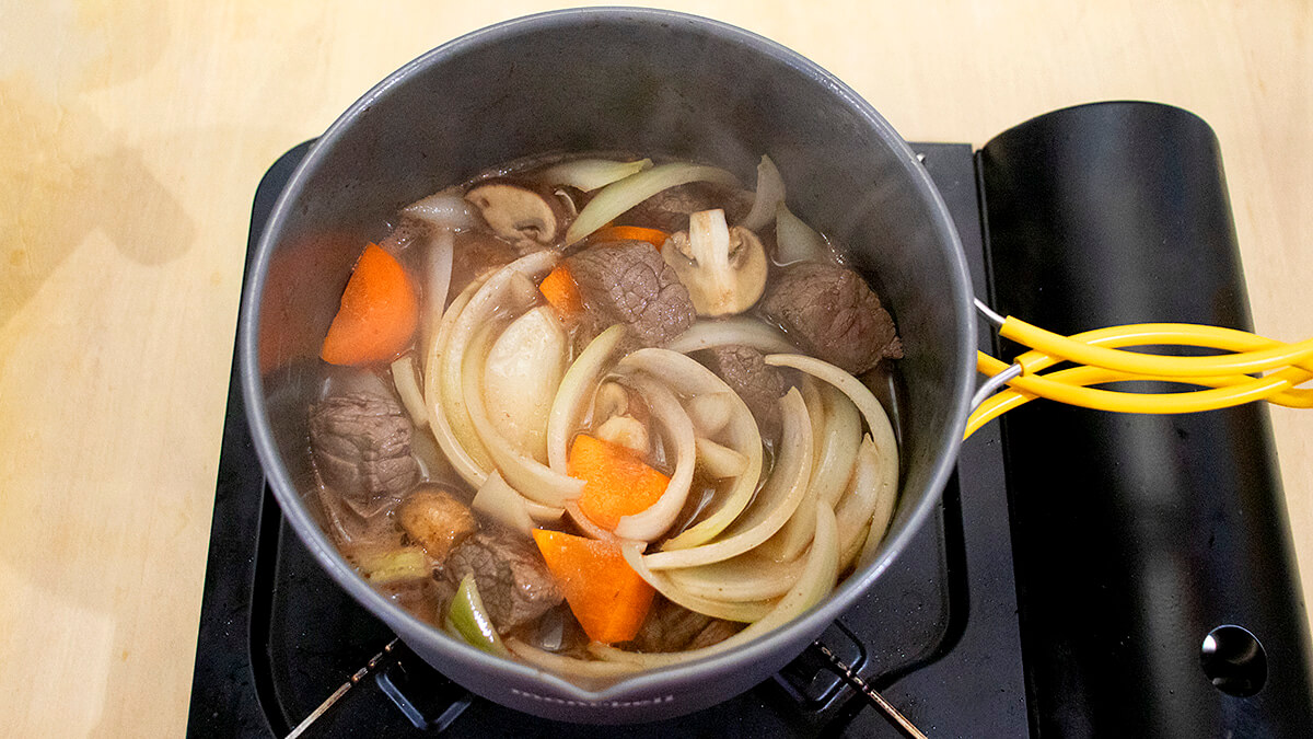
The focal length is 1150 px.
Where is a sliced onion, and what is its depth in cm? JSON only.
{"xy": [777, 616], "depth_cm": 25.1}
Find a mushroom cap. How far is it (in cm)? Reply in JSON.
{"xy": [717, 265], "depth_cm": 30.7}
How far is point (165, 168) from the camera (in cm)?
37.6
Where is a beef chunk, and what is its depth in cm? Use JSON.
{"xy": [833, 315], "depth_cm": 29.7}
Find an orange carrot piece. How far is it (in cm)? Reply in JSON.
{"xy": [373, 312], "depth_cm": 29.9}
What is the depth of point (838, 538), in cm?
26.9
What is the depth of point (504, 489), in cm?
27.0
